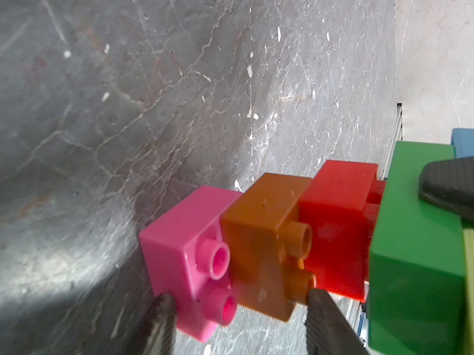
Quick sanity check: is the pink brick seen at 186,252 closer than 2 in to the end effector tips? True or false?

true

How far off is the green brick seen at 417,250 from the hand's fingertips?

about 55 mm

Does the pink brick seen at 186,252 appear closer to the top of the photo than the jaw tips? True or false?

true

